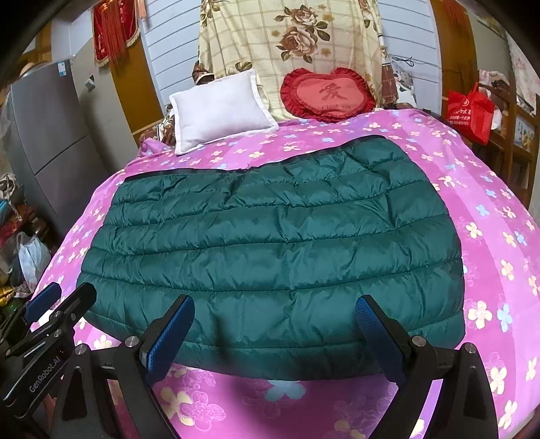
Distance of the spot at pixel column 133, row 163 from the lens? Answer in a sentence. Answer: From the viewpoint of this photo, the spot at pixel column 133, row 163 is 30.8 inches away.
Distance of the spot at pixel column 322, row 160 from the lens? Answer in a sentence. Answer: From the viewpoint of this photo, the spot at pixel column 322, row 160 is 9.4 inches away.
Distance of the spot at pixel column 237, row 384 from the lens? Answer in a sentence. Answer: From the viewpoint of this photo, the spot at pixel column 237, row 384 is 6.4 inches away.
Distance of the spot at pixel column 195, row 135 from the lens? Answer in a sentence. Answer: From the viewpoint of this photo, the spot at pixel column 195, row 135 is 28.0 inches away.
